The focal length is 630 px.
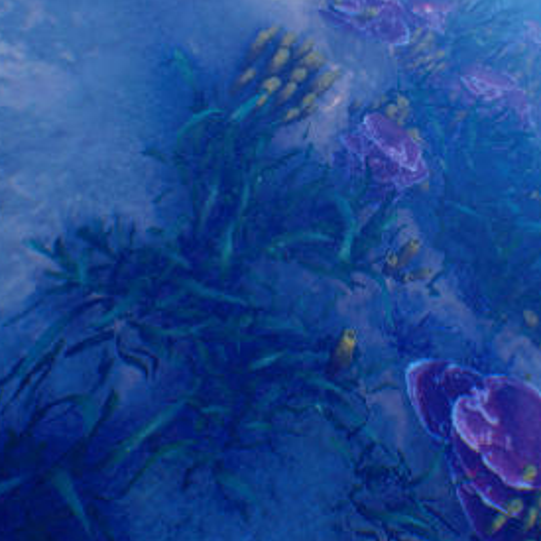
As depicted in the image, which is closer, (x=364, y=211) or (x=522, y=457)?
(x=522, y=457)

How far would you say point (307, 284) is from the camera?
22.7 feet

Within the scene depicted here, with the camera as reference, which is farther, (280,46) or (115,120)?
(280,46)

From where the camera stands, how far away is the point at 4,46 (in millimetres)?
6550

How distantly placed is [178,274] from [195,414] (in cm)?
125

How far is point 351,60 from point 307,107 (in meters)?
1.87

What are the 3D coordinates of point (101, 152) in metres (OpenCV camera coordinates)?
(-1.66, -1.25, 6.63)

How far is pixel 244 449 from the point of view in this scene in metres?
5.77

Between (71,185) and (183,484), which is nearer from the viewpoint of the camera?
(183,484)

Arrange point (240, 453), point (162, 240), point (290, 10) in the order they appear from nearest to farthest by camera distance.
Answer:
point (240, 453) → point (162, 240) → point (290, 10)

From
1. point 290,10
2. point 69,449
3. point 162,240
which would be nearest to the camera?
point 69,449

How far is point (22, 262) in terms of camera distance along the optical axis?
6063 mm

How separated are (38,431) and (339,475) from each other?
7.88ft

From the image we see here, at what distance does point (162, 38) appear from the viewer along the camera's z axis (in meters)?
7.35

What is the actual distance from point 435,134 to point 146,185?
4.34 metres

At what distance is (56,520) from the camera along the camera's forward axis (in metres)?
5.07

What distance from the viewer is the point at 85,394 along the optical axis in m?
5.22

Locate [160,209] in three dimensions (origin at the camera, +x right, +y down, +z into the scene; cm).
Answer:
(-106, -68, 666)

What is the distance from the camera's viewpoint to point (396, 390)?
6.44m

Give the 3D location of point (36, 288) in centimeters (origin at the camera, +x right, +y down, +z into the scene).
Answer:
(-195, 7, 602)

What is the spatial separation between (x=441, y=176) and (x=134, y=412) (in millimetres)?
5141

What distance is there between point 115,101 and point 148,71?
576 mm

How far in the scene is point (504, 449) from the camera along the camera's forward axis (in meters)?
5.56
